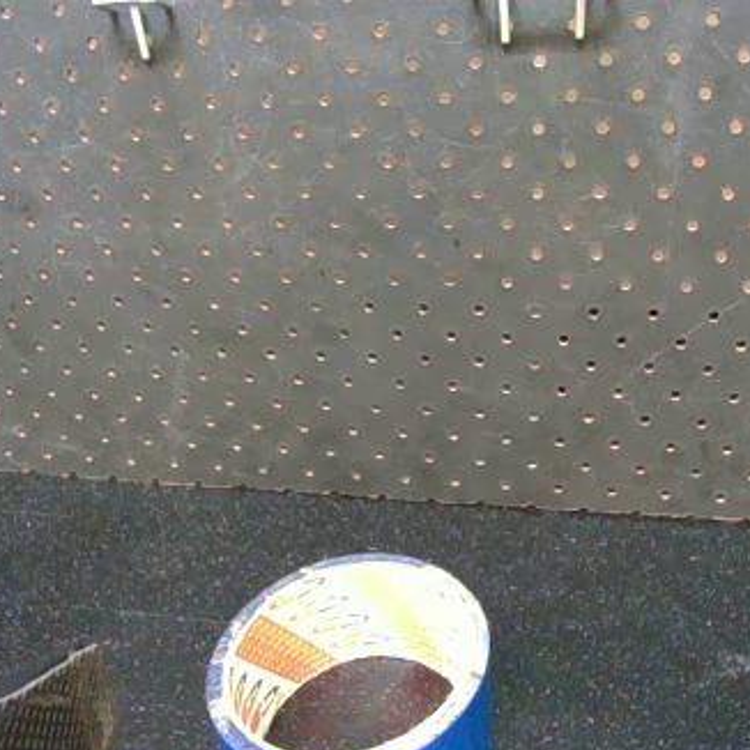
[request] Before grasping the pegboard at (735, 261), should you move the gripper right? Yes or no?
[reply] Yes.
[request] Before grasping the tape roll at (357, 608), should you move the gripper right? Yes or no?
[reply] No.
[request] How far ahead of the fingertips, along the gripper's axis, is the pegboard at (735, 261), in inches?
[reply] About 9.3 inches.
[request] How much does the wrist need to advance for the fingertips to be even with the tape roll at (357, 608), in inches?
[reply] About 5.5 inches.
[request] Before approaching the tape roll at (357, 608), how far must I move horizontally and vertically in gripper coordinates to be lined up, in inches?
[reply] 1.6 inches left, 4.7 inches down.
